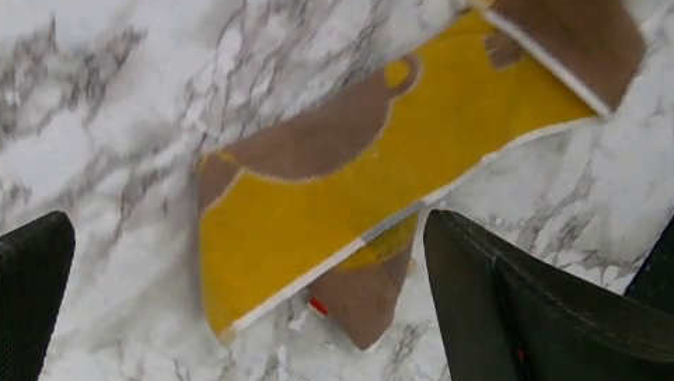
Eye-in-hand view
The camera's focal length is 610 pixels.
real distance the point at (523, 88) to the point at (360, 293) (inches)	7
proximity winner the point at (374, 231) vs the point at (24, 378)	point at (24, 378)
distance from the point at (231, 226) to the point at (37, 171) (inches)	5
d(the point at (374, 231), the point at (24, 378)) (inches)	11
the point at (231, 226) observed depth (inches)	14
